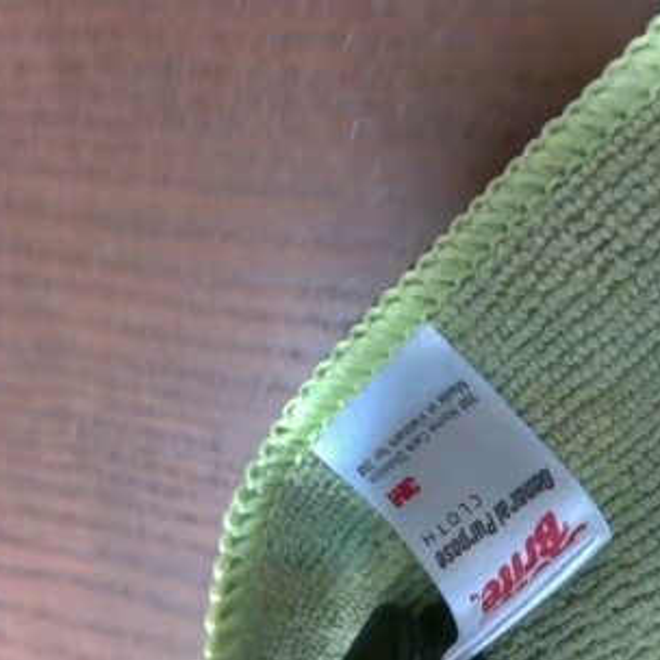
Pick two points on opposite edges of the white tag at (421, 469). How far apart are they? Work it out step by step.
Real size ≈ 3.2 cm
Edge pixels: (358, 396), (539, 604)
Size in pixels = √((539 − 358)² + (604 − 396)²) = 276 px
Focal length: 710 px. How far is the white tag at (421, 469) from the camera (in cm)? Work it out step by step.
Depth = focal length × real size / size in pixels = 710 × 3.2 / 276 = 8.2 cm
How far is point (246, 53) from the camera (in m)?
0.08
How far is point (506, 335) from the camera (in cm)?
7.8
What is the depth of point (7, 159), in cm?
9.3
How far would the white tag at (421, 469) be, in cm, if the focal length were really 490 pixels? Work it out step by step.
Depth = focal length × real size / size in pixels = 490 × 3.2 / 276 = 5.7 cm
